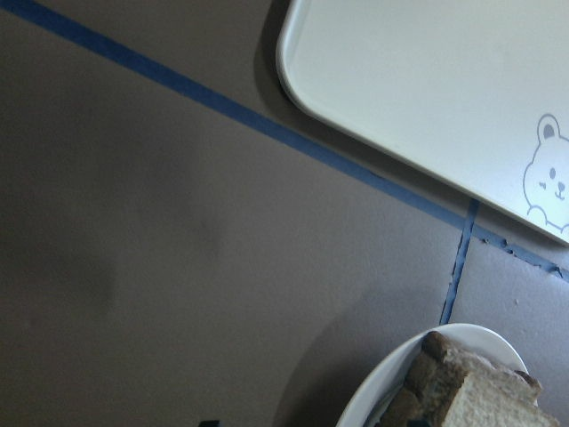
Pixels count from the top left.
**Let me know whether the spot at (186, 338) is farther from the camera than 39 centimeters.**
Nope.

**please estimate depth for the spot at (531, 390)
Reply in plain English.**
The camera is 28.5 centimeters from the spot at (531, 390).

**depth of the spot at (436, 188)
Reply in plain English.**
About 30.5 centimeters from the camera.

